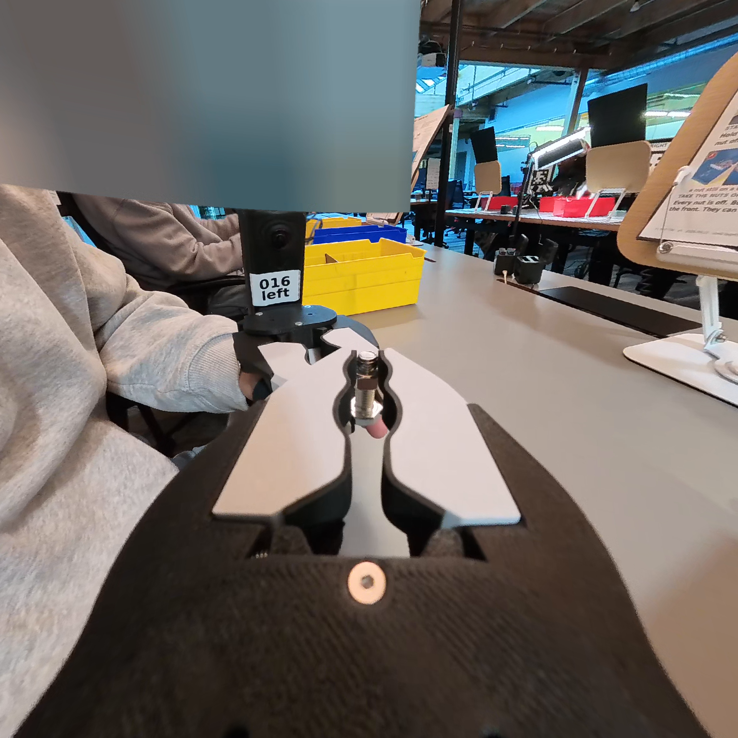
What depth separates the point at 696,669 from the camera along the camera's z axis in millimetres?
151

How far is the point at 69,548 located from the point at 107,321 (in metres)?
0.236

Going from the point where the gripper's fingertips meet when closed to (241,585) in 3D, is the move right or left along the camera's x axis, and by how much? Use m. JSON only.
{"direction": "left", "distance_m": 0.020}

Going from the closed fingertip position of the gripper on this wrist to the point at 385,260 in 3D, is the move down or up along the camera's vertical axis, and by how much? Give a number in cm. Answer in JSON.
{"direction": "up", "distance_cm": 18.7}

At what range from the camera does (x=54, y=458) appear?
199mm

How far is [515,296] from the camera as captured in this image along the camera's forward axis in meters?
0.654

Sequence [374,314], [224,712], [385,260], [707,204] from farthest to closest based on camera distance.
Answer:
[374,314] > [385,260] > [707,204] > [224,712]

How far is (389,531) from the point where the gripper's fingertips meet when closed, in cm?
14.2

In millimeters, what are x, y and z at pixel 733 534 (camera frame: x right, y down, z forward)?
(243, 111, 206)

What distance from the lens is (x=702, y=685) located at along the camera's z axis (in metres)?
0.146

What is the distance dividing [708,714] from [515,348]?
1.209ft

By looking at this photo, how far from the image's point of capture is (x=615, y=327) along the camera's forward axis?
1.644 ft

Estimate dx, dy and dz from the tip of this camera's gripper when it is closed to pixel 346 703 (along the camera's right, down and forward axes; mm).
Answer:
(-2, 49, -107)

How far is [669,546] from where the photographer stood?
201mm

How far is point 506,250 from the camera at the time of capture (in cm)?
79.5

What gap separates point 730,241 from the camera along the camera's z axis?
296 mm

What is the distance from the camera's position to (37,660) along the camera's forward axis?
147 millimetres

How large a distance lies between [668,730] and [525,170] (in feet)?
8.520

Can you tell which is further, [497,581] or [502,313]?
[502,313]

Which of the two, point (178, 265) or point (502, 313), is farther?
point (178, 265)

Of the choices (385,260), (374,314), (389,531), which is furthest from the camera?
(374,314)

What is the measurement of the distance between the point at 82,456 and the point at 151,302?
187 millimetres

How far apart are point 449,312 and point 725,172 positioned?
359 mm

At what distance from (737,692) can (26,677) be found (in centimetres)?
32.6

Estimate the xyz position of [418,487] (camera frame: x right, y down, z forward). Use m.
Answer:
(0.011, 0.027, 0.070)

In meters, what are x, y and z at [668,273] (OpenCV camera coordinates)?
(1.546, -0.493, 1.599)

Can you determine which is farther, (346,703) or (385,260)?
(385,260)
